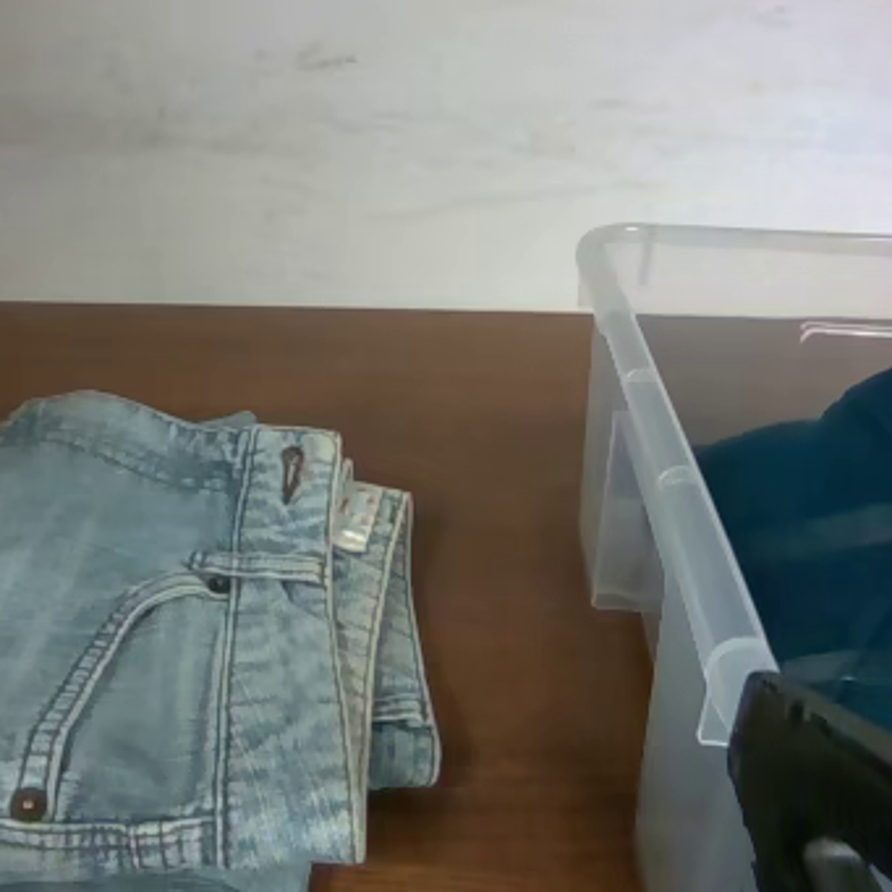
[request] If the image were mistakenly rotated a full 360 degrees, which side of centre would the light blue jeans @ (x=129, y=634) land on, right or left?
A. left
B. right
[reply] A
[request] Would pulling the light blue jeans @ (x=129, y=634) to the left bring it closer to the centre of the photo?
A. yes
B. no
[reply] B
